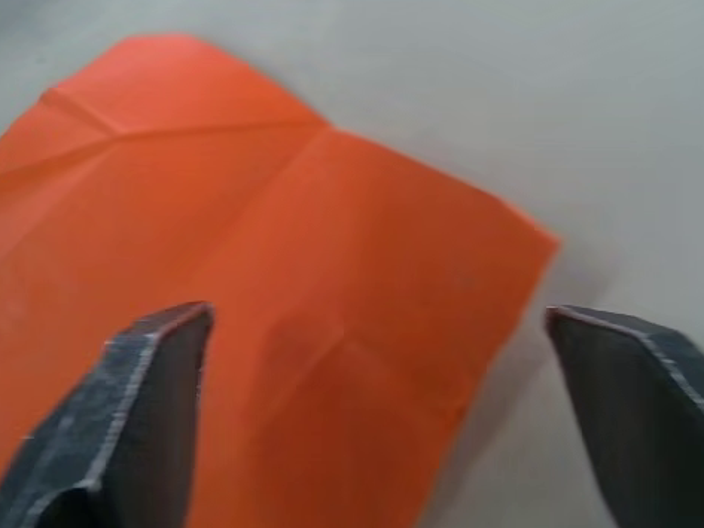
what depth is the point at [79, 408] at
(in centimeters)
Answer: Roughly 6.5 centimeters from the viewpoint.
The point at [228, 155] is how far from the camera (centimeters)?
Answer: I'd say 15.4 centimeters.
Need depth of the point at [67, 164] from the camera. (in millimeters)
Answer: About 164 millimeters.
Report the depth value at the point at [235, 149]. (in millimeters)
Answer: 154 millimeters from the camera.
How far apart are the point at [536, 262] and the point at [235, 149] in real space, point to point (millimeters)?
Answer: About 82 millimeters apart.
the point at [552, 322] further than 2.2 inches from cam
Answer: Yes
